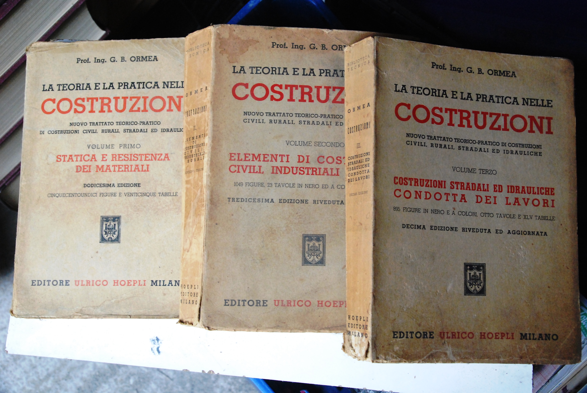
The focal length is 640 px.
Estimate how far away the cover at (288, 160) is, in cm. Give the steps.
Endpoints: (280, 27), (266, 330)
Actual size ≈ 25.6 cm
Size in pixels = √((280 - 266)² + (330 - 27)²) = 303 px
Distance = focal length × actual size / size in pixels = 640 × 25.6 / 303 = 54.1 cm
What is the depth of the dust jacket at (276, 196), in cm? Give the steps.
Endpoints: (280, 26), (266, 331)
Actual size ≈ 25.6 cm
Size in pixels = √((280 - 266)² + (331 - 26)²) = 305 px
Distance = focal length × actual size / size in pixels = 640 × 25.6 / 305 = 53.7 cm
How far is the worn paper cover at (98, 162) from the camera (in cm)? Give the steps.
Endpoints: (101, 41), (95, 317)
Actual size ≈ 25.3 cm
Size in pixels = √((101 - 95)² + (317 - 41)²) = 276 px
Distance = focal length × actual size / size in pixels = 640 × 25.3 / 276 = 58.7 cm
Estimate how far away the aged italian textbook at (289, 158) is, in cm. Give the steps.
Endpoints: (280, 28), (267, 330)
Actual size ≈ 25.5 cm
Size in pixels = √((280 - 267)² + (330 - 28)²) = 302 px
Distance = focal length × actual size / size in pixels = 640 × 25.5 / 302 = 54.0 cm
